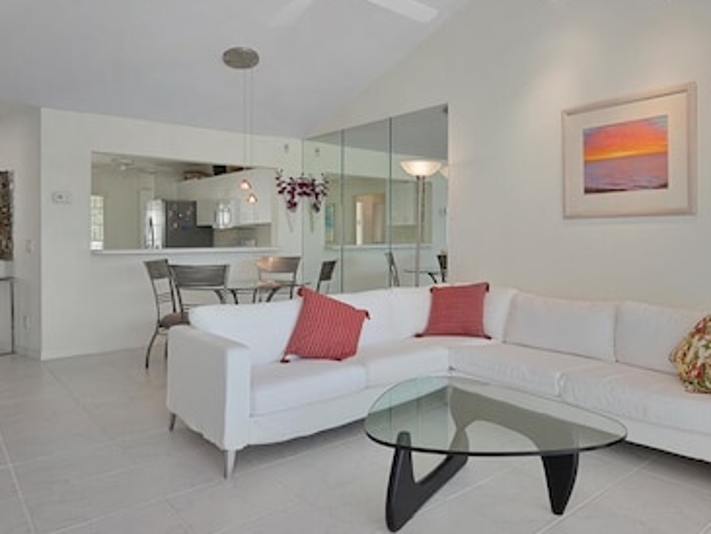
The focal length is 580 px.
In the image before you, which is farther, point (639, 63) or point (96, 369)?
point (96, 369)

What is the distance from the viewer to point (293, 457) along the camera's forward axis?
10.6 ft

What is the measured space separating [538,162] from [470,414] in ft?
7.92

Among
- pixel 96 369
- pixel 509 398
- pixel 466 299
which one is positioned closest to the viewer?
pixel 509 398

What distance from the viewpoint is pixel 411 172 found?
5635mm

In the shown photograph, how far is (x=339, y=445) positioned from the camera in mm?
3367

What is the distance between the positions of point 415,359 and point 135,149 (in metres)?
3.99

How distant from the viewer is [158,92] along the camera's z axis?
5.67 m

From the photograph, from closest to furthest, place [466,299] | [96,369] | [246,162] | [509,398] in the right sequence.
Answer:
1. [509,398]
2. [466,299]
3. [96,369]
4. [246,162]

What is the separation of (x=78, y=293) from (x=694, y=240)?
538 centimetres

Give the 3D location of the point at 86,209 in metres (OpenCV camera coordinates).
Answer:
(-2.50, -0.58, 5.95)

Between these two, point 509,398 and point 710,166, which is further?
point 710,166

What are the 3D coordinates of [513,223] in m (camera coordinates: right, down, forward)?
(1.28, -0.36, 4.52)

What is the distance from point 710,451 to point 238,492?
7.10 feet

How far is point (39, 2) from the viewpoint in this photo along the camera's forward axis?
4228mm

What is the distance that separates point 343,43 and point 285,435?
11.6 ft

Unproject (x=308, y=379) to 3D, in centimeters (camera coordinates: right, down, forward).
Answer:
(-22, 58, 318)

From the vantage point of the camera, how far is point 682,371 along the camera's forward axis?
9.09ft

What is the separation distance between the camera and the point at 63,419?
4.06 meters

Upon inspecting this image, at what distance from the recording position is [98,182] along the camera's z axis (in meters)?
9.59

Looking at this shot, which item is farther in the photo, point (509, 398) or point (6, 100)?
point (6, 100)

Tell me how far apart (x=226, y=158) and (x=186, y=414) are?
3.93m

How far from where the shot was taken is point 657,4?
133 inches
